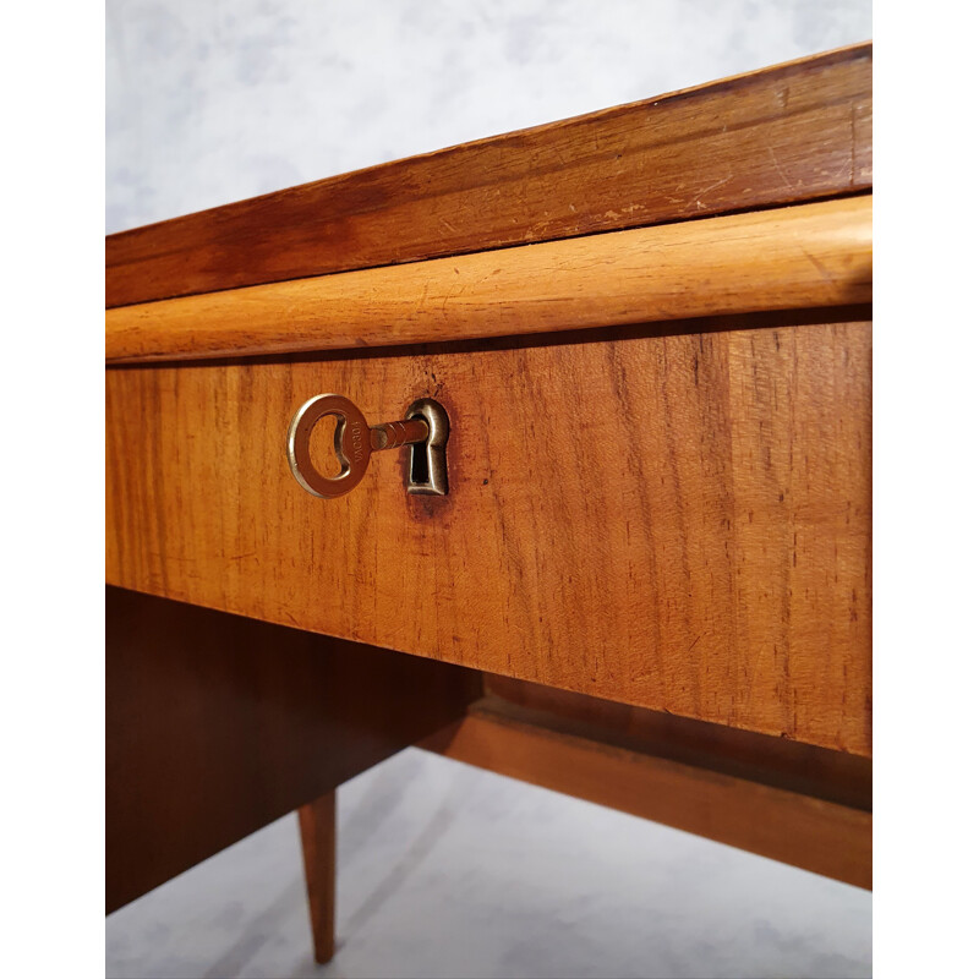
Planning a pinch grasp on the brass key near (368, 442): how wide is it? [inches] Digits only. 1.0
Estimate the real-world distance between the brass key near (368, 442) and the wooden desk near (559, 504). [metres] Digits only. 0.061
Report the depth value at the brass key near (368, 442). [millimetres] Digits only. 384
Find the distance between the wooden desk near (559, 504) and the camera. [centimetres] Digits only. 38.3
